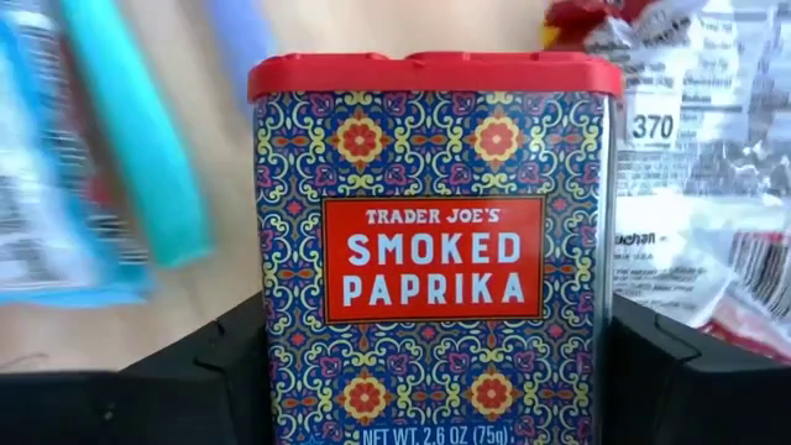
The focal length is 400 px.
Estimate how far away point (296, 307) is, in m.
0.065
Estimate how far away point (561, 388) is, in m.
0.066
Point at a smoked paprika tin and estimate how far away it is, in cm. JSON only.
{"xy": [435, 156], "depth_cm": 6.3}
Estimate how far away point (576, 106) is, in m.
0.062
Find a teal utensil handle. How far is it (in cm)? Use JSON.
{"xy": [146, 141], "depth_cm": 12.0}
